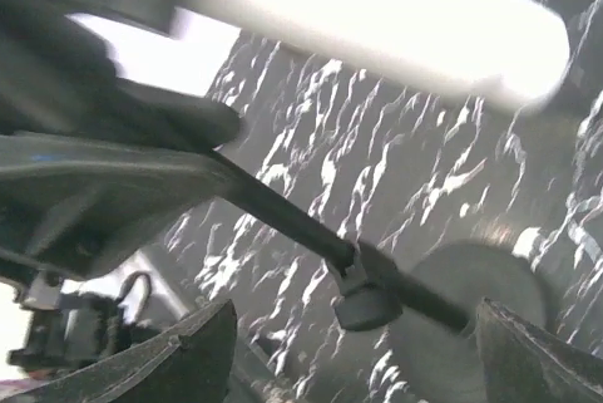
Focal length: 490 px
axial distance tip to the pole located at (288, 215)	1.7 inches.
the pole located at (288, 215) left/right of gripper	Left.
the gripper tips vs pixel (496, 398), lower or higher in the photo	Higher.
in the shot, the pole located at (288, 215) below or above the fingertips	Above.
